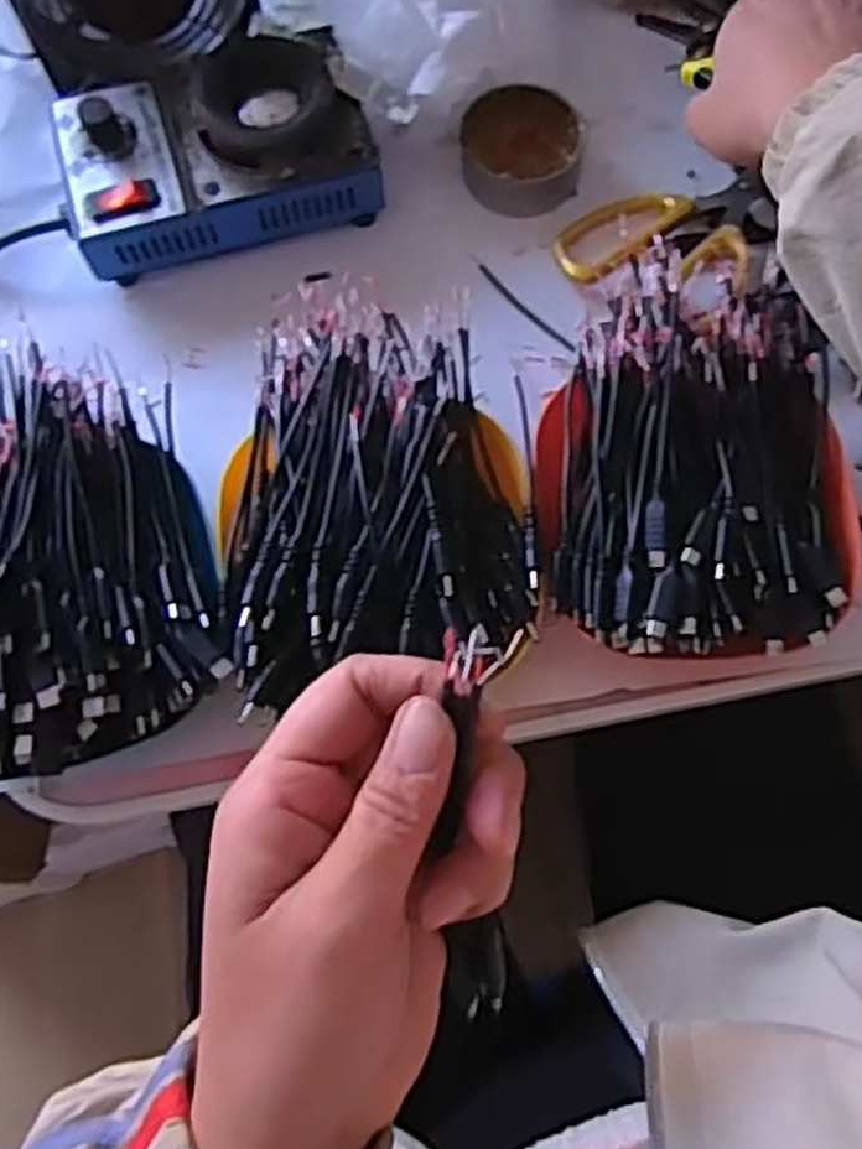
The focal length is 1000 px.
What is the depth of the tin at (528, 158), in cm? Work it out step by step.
Endpoints: (521, 83), (521, 218)
True span ≈ 7.1 cm
Span in the image = 218 − 83 = 135 px
Distance from the camera = focal length × true span / span in the image = 1000 × 7.1 / 135 = 52.6 cm
